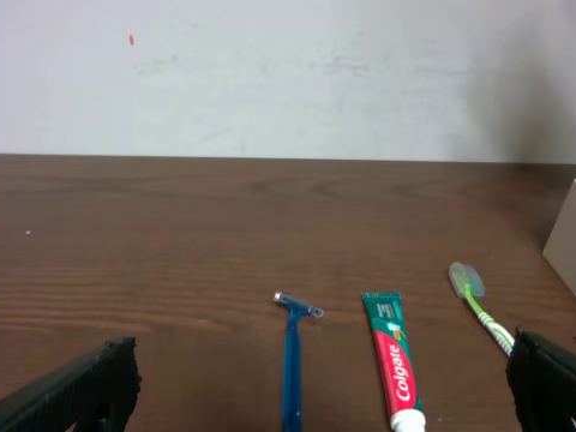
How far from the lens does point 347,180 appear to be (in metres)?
0.561

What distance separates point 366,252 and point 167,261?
0.673 ft

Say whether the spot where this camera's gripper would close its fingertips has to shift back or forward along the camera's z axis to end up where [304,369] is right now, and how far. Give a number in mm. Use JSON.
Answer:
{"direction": "forward", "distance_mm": 194}

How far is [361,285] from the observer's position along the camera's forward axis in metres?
0.369

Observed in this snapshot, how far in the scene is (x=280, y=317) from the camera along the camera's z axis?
333mm

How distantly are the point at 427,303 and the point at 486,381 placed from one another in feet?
0.278

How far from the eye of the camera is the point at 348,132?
23.62 inches

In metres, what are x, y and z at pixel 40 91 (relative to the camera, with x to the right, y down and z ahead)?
(-0.351, -0.177, 0.575)

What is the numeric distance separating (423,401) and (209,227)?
288 mm

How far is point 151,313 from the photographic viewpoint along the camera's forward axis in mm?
338

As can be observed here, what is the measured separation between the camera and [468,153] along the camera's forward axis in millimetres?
614

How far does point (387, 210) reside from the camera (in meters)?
0.488

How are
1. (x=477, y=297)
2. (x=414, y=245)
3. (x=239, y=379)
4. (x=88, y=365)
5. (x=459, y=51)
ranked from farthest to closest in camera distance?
1. (x=459, y=51)
2. (x=414, y=245)
3. (x=477, y=297)
4. (x=239, y=379)
5. (x=88, y=365)

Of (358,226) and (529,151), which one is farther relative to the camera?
(529,151)

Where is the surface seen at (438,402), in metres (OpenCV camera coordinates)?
(0.105, 0.130, 0.263)

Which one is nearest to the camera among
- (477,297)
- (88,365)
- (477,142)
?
(88,365)

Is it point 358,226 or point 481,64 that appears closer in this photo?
point 358,226

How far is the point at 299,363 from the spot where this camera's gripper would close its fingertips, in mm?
211

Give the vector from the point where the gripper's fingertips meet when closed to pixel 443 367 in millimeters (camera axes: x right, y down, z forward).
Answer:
(113, 82, 193)

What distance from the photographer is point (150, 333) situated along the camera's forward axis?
0.320 metres

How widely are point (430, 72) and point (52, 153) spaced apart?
585 millimetres

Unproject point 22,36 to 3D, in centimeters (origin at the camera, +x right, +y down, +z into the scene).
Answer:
(-35.1, -23.8, 53.7)

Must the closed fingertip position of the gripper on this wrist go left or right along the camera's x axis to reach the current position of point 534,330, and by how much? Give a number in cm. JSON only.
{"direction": "right", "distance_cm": 20.5}

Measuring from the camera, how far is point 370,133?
1.970 ft

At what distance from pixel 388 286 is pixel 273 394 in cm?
15.4

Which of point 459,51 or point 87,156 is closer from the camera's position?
point 459,51

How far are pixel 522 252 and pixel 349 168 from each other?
0.884 ft
